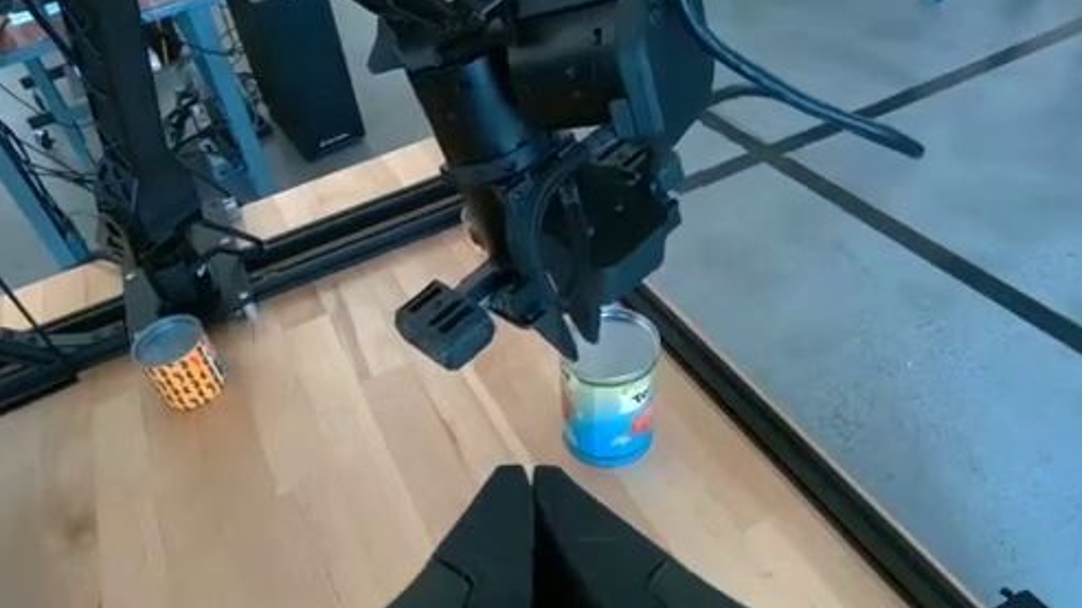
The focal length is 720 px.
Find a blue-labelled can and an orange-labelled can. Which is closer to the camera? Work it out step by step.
Blue-labelled can: at (611, 378), depth ≈ 45.7 cm
Orange-labelled can: at (172, 347), depth ≈ 61.6 cm
Depths: 45.7 < 61.6
Closer: blue-labelled can
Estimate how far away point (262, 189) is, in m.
2.134
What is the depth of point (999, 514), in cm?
131.5
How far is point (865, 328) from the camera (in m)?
1.683
